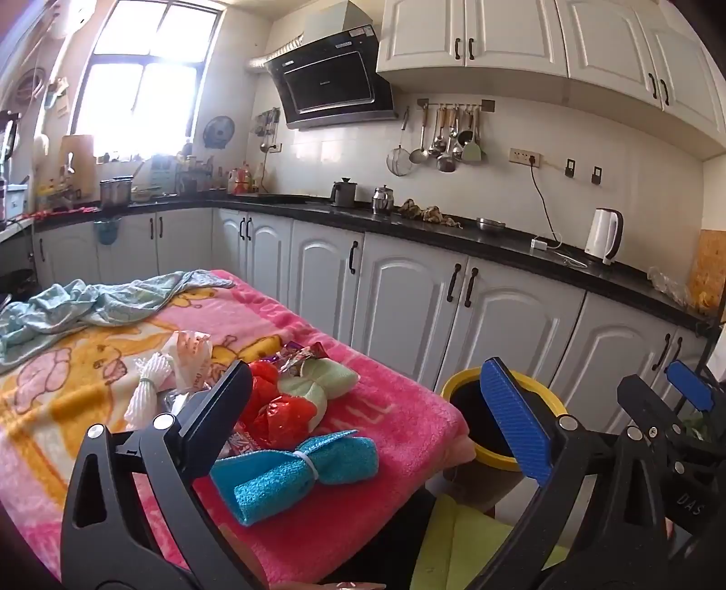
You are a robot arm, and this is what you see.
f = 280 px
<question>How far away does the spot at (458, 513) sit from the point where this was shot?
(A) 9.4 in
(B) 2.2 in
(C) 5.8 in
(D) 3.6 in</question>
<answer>A</answer>
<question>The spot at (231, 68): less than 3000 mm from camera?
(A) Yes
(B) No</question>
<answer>A</answer>
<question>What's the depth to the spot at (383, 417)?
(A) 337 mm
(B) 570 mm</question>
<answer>A</answer>
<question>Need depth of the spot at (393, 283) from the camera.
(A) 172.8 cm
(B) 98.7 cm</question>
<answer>B</answer>
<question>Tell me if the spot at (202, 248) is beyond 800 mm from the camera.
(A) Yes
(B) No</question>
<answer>A</answer>
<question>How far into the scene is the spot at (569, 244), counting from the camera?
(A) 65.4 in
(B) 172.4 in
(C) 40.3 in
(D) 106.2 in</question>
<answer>C</answer>
